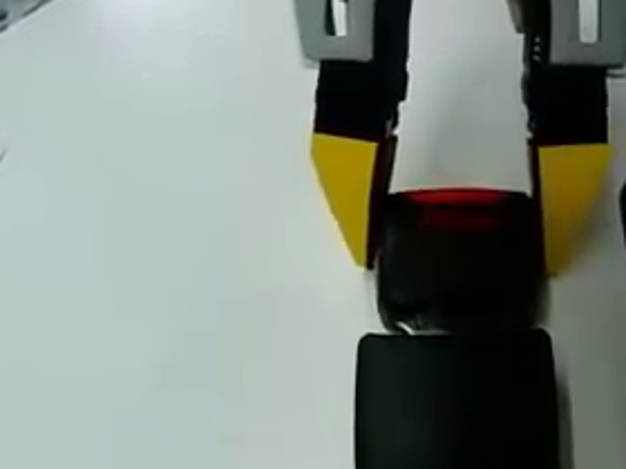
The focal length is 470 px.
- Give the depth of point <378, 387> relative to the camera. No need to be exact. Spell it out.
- eleven centimetres
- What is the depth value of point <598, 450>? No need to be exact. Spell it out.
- eleven centimetres
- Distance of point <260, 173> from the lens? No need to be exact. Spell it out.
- twenty-one centimetres
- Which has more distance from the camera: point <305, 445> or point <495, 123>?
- point <495, 123>
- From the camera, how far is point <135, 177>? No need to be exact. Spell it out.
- twenty-four centimetres
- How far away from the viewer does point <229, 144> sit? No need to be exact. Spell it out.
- twenty-three centimetres
